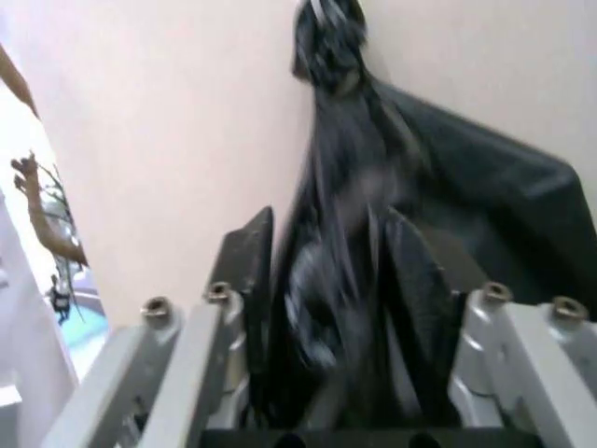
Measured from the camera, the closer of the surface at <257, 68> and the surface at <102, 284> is the surface at <257, 68>.
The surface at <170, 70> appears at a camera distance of 38.5 cm.
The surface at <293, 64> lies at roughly 28.4 cm from the camera.
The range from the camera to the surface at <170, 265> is 45.5 cm.
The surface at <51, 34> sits 46.4 cm from the camera.
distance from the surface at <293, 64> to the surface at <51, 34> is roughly 43.0 cm
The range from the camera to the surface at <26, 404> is 84.3 cm.
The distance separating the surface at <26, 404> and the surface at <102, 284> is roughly 58.9 cm.
